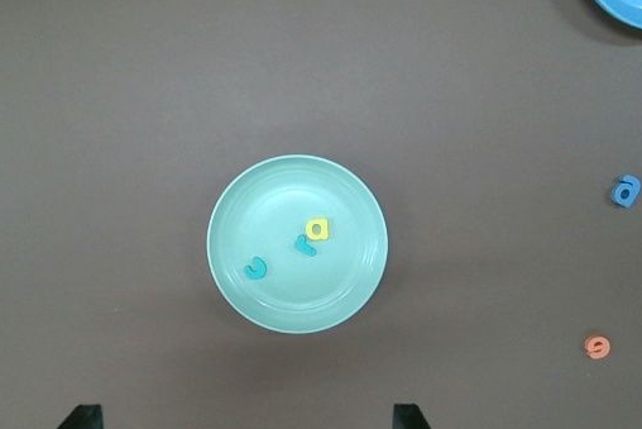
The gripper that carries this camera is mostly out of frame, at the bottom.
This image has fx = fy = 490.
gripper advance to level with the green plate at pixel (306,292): 39.2 centimetres
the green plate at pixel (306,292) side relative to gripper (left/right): right
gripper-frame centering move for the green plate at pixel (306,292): right 3.9 centimetres, down 4.4 centimetres
